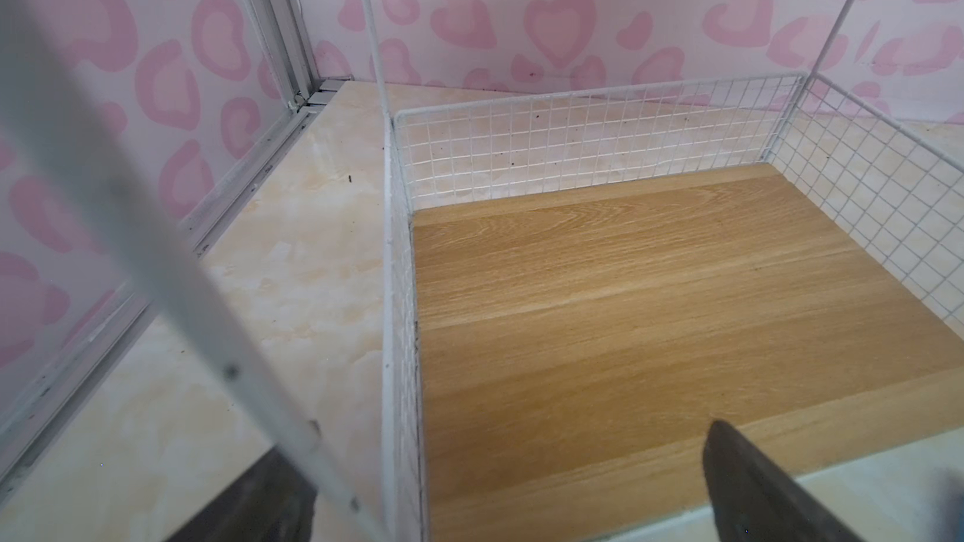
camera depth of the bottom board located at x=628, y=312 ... 22.0cm
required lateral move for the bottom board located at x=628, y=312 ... right
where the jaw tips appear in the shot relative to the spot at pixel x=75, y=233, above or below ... below
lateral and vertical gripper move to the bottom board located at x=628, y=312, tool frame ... right 6.9cm / down 5.5cm
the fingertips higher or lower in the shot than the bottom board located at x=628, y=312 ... lower
